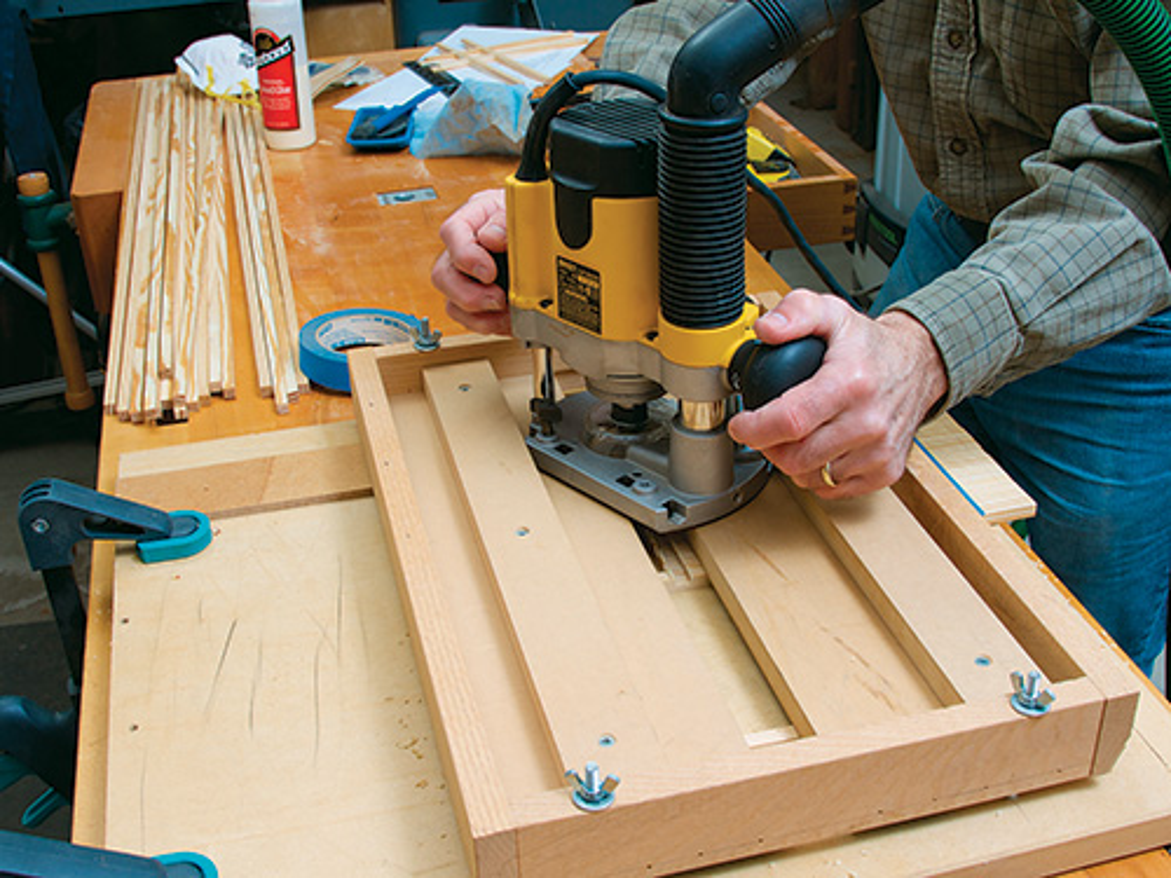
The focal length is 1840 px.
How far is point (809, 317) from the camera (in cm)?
139.5
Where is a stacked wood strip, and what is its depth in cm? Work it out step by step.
Position in the image: (197, 261)
Edge pixels: (195, 410), (197, 92)
Apparent span = √((197 - 195)² + (410 - 92)²) = 318 px
Real span ≈ 34.0 cm
Depth = focal length · real span / apparent span = 1840 · 34.0 / 318 = 196.7 cm
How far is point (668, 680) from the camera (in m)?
1.326
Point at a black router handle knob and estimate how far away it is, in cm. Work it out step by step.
Position in the image: (774, 368)
Edge pixels: (731, 385), (823, 347)
Apparent span = √((823 - 731)² + (385 - 347)²) = 100 px
Real span ≈ 7.4 cm
Depth = focal length · real span / apparent span = 1840 · 7.4 / 100 = 136.2 cm
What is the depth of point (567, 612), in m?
1.354
